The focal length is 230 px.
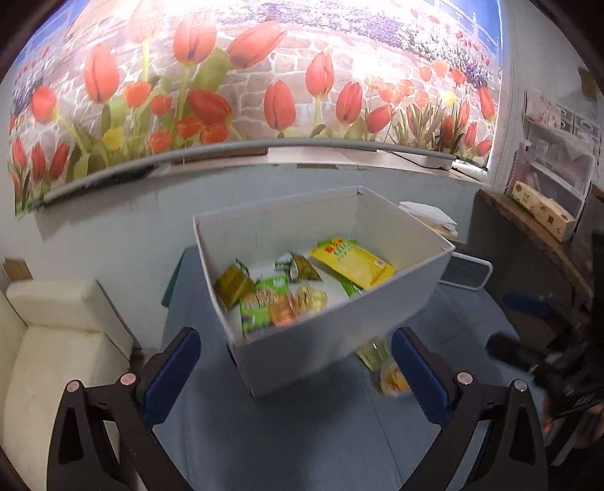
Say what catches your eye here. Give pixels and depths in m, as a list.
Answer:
- small dark green packet [299,266]: 0.340 m
- olive-green packet [233,284]: 0.311 m
- bright green printed packet [260,308]: 0.297 m
- tulip-print wall hanging [241,86]: 0.319 m
- flat yellow snack bag [353,263]: 0.353 m

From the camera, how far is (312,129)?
410 millimetres

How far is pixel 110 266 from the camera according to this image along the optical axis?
0.50m

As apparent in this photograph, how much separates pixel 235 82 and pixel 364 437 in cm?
54.6

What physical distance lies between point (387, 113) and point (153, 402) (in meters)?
0.58

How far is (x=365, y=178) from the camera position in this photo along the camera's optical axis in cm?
50.0

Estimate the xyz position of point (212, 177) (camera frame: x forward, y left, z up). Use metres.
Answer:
(0.439, 0.178, 0.174)

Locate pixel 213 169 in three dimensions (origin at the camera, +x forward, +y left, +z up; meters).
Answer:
(0.430, 0.174, 0.190)

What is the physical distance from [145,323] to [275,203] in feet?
2.19

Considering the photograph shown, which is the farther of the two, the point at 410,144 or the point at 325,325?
the point at 410,144

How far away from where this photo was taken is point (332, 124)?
411 mm

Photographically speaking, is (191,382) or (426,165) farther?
(426,165)

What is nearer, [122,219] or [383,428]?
[383,428]

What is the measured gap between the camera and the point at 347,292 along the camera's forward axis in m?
0.34

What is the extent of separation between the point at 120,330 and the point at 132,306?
0.13 m

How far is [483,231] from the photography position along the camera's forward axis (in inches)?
27.49

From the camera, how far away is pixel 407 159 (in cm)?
61.7

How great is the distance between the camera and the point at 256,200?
48.9 cm
